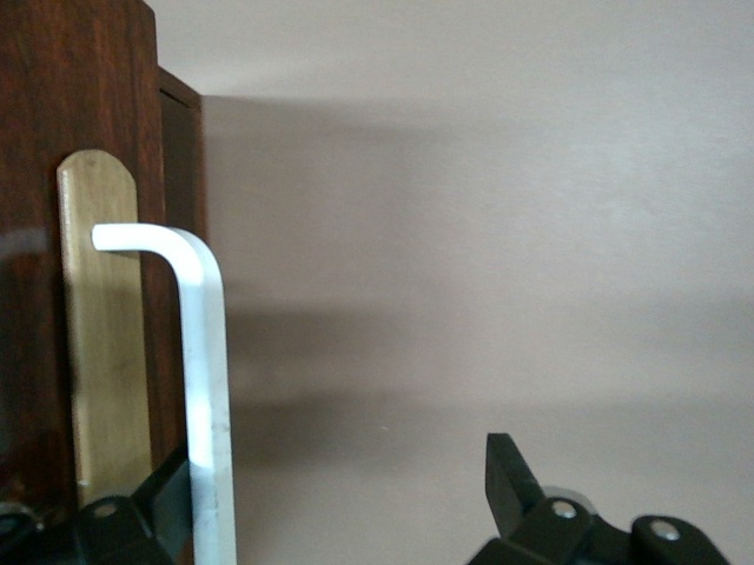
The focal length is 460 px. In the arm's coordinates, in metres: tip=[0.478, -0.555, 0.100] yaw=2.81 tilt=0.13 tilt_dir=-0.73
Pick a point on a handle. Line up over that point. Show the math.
Handle: pixel (192, 261)
Where the gripper would land: (386, 385)
Gap right in the image ~ -0.033 m
Gap up in the image ~ 0.071 m
Image right, in the arm's axes = (cos(yaw), sin(yaw)) = (cos(2.81), sin(2.81)) = (-0.946, 0.326)
Image up, in the arm's axes = (-sin(yaw), cos(yaw)) = (-0.326, -0.946)
Move = gap right * image right + gap up * image up = -0.033 * (-0.946, 0.326) + 0.071 * (-0.326, -0.946) = (0.008, -0.078) m
Target = tip + move = (0.478, -0.555) + (0.008, -0.078) = (0.486, -0.633) m
Length of the move = sqrt(0.008**2 + (-0.078)**2) = 0.078 m
Lined up before moving (within 0.02 m)? 0.078 >= 0.02, so no
